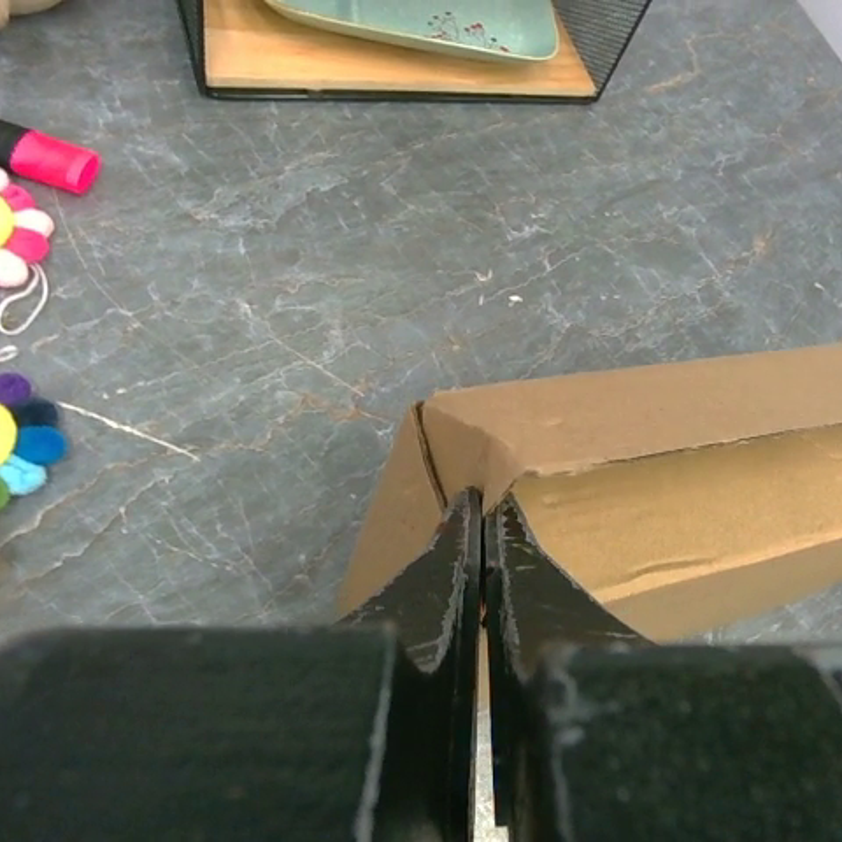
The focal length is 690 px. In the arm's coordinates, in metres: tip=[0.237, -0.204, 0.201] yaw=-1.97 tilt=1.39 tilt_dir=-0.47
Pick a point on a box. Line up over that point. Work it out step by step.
Box: pixel (704, 492)
Spot straight below the gripper: (486, 508)
Error right in the image ≈ 0.070 m
Error up in the image ≈ 0.020 m
Image right, in the arm's axes = (cos(yaw), sin(yaw)) = (cos(-1.97), sin(-1.97)) = (-0.389, -0.921)
Image up, in the arm's axes = (-sin(yaw), cos(yaw)) = (0.921, -0.389)
Move = error right * image right + error up * image up = 0.070 * (-0.389, -0.921) + 0.020 * (0.921, -0.389) = (-0.009, -0.072) m
Goal = tip + move = (0.237, -0.204) + (-0.009, -0.072) = (0.228, -0.276) m
Length of the move = sqrt((-0.009)^2 + (-0.072)^2) = 0.073 m
Lined up before moving (within 0.02 m)? 0.073 >= 0.02, so no
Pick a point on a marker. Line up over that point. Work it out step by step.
Marker: pixel (37, 156)
Spot straight below the gripper: (486, 508)
Error right in the image ≈ -0.187 m
Error up in the image ≈ 0.234 m
Image right, in the arm's axes = (cos(yaw), sin(yaw)) = (cos(-1.97), sin(-1.97)) = (-0.389, -0.921)
Image up, in the arm's axes = (-sin(yaw), cos(yaw)) = (0.921, -0.389)
Move = error right * image right + error up * image up = -0.187 * (-0.389, -0.921) + 0.234 * (0.921, -0.389) = (0.288, 0.081) m
Goal = tip + move = (0.237, -0.204) + (0.288, 0.081) = (0.525, -0.123) m
Length of the move = sqrt(0.288^2 + 0.081^2) = 0.299 m
Lined up before moving (within 0.02 m)? 0.299 >= 0.02, so no
